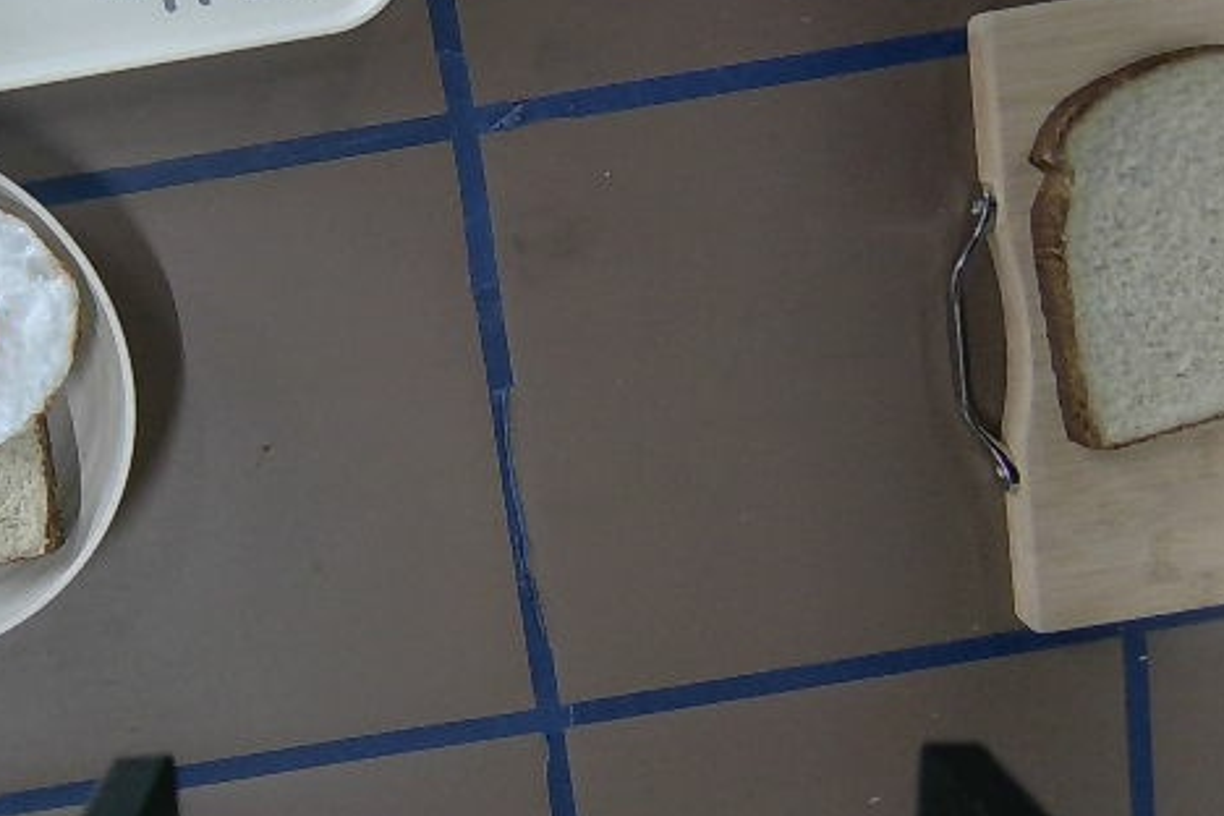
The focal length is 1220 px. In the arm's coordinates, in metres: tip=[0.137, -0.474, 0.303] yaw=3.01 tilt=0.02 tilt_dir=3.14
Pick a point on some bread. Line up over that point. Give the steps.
Bread: pixel (1157, 213)
Spot straight below the gripper: (467, 402)
Gap right in the image ≈ 0.250 m
Gap up in the image ≈ 0.065 m
Image right, in the arm's axes = (cos(yaw), sin(yaw)) = (cos(3.01), sin(3.01)) = (-0.991, 0.131)
Image up, in the arm's axes = (-sin(yaw), cos(yaw)) = (-0.131, -0.991)
Move = gap right × image right + gap up × image up = 0.250 × (-0.991, 0.131) + 0.065 × (-0.131, -0.991) = (-0.256, -0.032) m
New position = tip + move = (0.137, -0.474) + (-0.256, -0.032) = (-0.119, -0.506) m
Distance to move = √((-0.256)² + (-0.032)²) = 0.258 m
Lined up before the move (within 0.02 m)? 0.258 ≥ 0.02, so no
